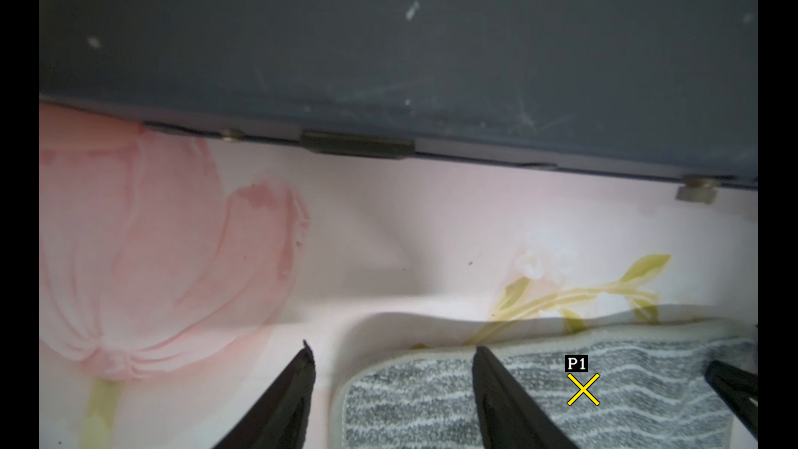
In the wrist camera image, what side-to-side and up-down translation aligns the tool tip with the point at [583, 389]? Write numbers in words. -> Four inches to the right, then two inches down
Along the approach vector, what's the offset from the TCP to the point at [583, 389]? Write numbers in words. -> One inch
